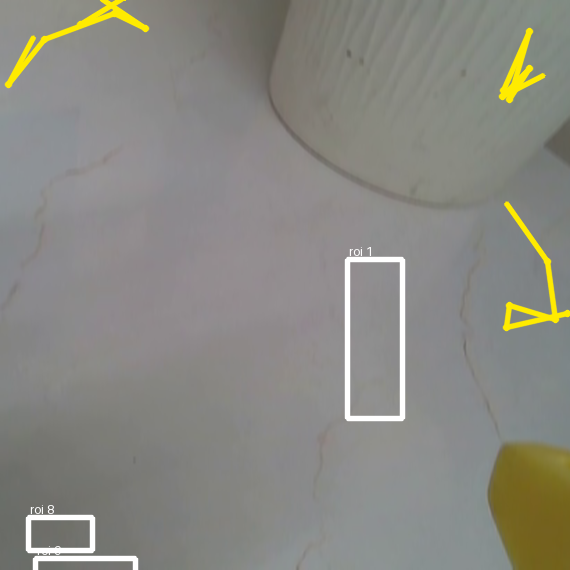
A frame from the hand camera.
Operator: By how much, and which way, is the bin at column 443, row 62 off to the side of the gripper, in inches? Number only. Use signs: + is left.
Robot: -5.5
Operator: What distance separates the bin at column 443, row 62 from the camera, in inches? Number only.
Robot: 13.0
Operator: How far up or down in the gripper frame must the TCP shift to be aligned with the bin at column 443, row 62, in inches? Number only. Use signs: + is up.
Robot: +1.7
